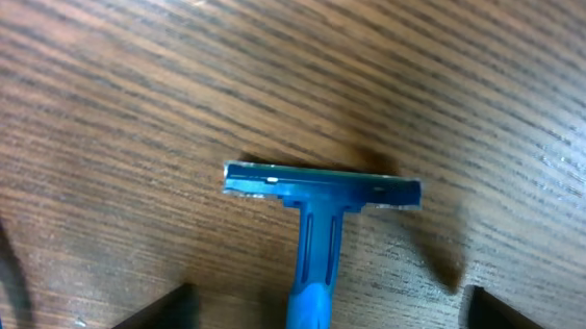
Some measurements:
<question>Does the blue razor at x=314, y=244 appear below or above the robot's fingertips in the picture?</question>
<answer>above</answer>
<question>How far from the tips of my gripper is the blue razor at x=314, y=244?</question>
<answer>30mm</answer>
